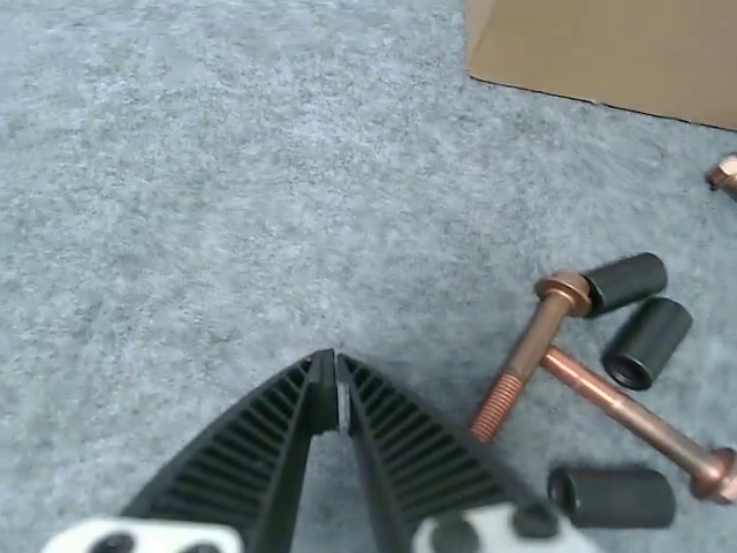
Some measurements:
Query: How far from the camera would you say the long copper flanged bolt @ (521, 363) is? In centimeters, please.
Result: 18.1 cm from the camera.
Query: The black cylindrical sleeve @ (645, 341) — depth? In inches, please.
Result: Approximately 7.3 in.
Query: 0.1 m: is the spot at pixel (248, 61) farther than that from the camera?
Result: Yep.
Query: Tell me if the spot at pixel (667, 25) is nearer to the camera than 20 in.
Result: Yep.
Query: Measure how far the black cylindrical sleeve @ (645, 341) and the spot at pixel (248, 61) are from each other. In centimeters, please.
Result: Around 20.0 cm, point to point.
